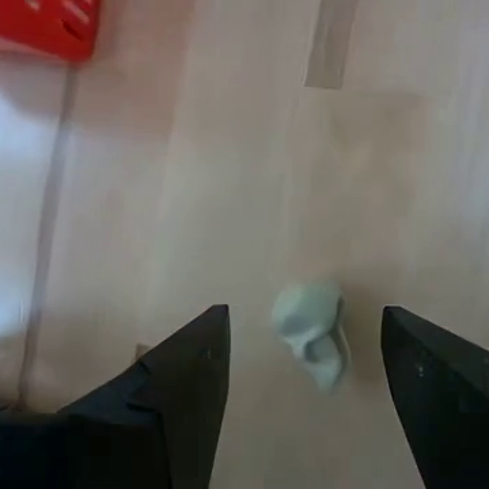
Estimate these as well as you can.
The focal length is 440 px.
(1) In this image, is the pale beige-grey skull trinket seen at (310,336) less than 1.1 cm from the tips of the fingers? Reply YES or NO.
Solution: NO
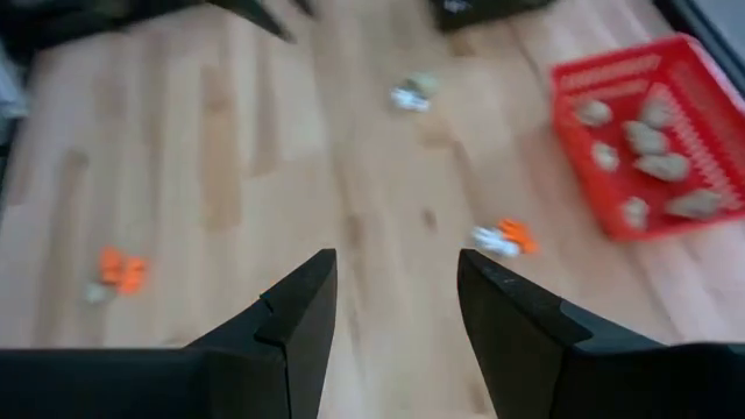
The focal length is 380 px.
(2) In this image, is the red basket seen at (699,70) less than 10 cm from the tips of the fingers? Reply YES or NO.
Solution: NO
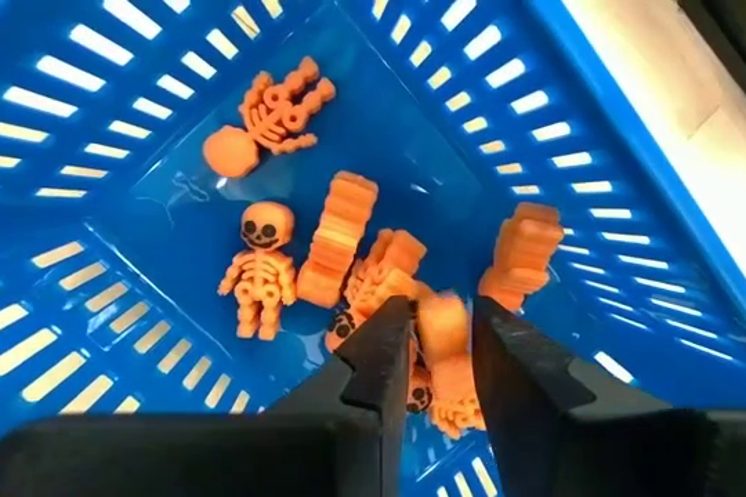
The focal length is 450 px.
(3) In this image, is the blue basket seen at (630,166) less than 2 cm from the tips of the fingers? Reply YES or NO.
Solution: NO
